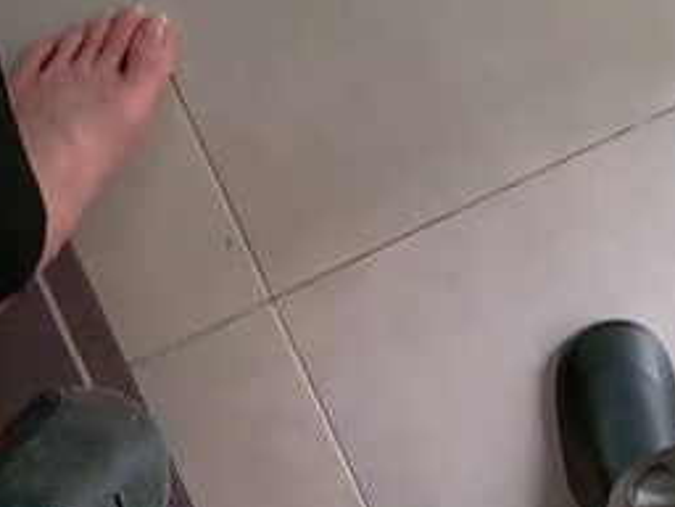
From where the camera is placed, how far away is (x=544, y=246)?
2.129ft

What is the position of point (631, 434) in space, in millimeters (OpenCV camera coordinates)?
(171, 105, 607)

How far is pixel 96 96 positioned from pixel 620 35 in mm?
317

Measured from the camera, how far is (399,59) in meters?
0.672

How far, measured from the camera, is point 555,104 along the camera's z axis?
656 millimetres

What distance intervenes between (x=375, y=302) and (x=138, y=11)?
23.1cm

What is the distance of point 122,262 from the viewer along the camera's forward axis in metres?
0.692

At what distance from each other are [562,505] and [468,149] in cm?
22.6

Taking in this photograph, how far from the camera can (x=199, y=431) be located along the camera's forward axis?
0.674 meters

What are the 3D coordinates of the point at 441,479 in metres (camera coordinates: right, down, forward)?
(0.064, 0.139, 0.645)

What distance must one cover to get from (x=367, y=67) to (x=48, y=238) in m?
0.218

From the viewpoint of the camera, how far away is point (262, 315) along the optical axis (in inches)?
26.55

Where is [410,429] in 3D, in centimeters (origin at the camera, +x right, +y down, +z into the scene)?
(4.4, 10.8, 65.0)

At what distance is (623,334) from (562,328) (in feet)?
0.120

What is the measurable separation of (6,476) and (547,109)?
1.992ft

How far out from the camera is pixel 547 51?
2.162 feet

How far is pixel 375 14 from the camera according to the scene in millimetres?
677

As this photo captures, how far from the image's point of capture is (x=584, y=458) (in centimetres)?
62.0
